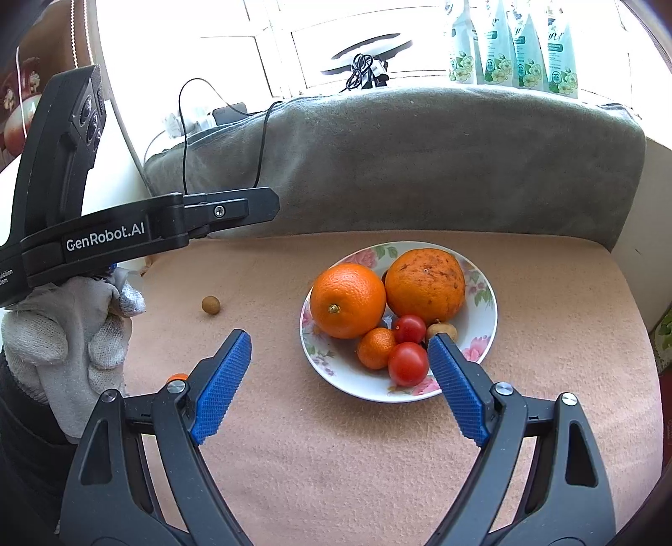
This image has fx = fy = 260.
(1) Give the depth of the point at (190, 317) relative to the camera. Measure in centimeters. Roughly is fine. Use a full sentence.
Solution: The depth of the point at (190, 317) is 32 cm.
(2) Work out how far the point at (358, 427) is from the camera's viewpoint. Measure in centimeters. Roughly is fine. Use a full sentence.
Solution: The point at (358, 427) lies at roughly 18 cm from the camera.
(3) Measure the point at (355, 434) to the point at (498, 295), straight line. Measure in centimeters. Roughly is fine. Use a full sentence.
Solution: Between the point at (355, 434) and the point at (498, 295), the distance is 19 cm.
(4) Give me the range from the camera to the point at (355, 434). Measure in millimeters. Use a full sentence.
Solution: In this image, the depth of the point at (355, 434) is roughly 171 mm.
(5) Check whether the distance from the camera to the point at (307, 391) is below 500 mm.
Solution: Yes.
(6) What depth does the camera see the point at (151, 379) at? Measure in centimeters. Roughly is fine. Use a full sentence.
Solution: The camera sees the point at (151, 379) at a depth of 25 cm.
